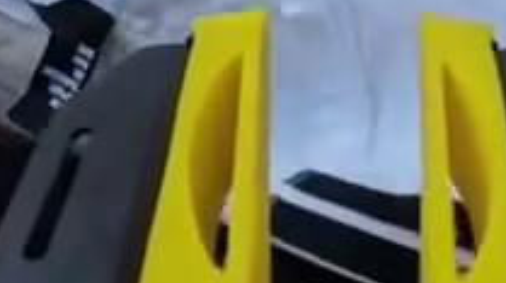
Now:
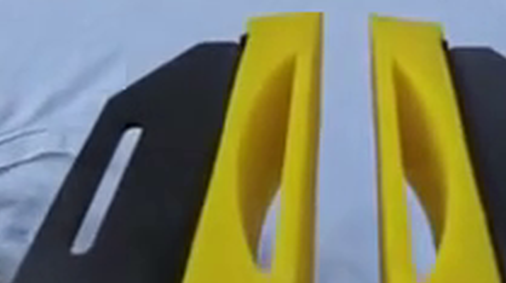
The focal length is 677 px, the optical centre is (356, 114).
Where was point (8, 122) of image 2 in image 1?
out of view
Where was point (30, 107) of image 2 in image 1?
out of view
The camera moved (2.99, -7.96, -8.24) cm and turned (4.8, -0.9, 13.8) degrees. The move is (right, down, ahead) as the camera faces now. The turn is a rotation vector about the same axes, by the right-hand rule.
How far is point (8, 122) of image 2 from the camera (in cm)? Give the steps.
Match in image 1: out of view, so can't triangulate
Depth by eye ~ 35.8 cm
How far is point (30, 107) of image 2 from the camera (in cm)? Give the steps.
Match in image 1: out of view, so can't triangulate
Depth by eye ~ 36.0 cm
